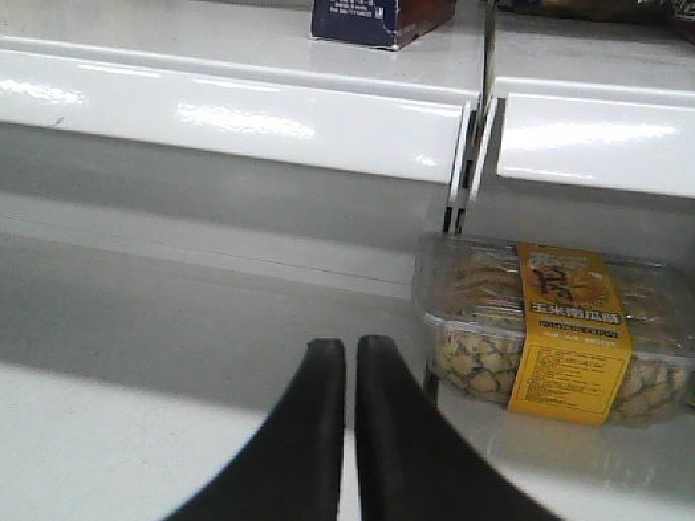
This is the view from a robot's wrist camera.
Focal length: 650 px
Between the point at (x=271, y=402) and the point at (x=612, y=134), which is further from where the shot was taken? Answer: point at (x=271, y=402)
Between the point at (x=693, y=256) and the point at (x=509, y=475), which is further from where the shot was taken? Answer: point at (x=693, y=256)
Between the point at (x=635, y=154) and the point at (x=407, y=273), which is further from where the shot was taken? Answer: point at (x=407, y=273)
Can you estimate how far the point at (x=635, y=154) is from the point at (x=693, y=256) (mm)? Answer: 429
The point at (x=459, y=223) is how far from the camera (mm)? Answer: 623
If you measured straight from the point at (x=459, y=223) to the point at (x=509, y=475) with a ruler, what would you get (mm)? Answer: 240
